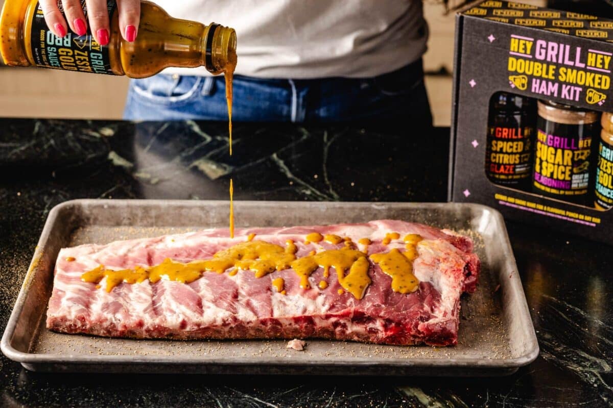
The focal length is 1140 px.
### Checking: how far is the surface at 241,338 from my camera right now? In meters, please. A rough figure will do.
about 1.04 meters

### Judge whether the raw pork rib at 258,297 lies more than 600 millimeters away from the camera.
yes

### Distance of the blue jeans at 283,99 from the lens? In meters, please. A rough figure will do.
about 1.36 meters

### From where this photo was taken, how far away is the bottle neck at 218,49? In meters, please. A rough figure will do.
about 1.01 meters

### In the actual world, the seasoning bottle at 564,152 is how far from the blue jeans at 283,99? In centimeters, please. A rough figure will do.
about 37 centimeters

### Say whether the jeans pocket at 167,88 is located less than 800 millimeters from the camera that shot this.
no

